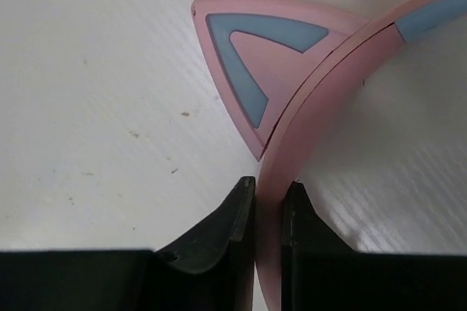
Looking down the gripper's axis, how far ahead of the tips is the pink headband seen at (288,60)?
5 mm

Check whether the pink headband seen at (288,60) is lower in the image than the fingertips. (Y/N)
N

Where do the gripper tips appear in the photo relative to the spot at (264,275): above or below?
above

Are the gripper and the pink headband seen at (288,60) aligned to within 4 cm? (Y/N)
N

